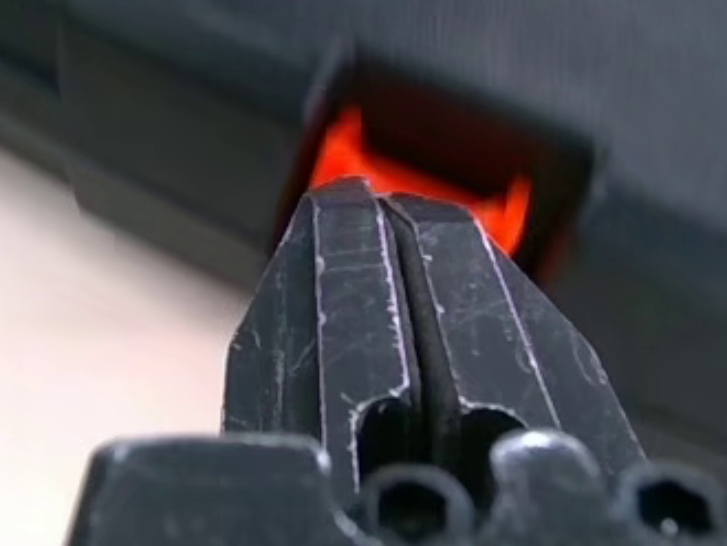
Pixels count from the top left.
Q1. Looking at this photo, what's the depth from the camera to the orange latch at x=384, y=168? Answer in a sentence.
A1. The orange latch at x=384, y=168 is at a depth of 11.9 cm.

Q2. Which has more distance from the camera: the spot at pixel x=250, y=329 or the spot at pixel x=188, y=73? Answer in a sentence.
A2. Between the spot at pixel x=250, y=329 and the spot at pixel x=188, y=73, the one that lies farther from the camera is the spot at pixel x=188, y=73.

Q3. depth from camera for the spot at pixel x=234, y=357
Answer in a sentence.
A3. The spot at pixel x=234, y=357 appears at a camera distance of 7.1 cm.

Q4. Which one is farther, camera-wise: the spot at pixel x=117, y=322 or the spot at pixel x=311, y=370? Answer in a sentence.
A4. Of the spot at pixel x=117, y=322 and the spot at pixel x=311, y=370, the camera is farther from the spot at pixel x=117, y=322.

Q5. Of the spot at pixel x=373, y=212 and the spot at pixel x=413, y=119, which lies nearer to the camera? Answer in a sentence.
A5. Checking the spot at pixel x=373, y=212 against the spot at pixel x=413, y=119, the one with less depth is the spot at pixel x=373, y=212.

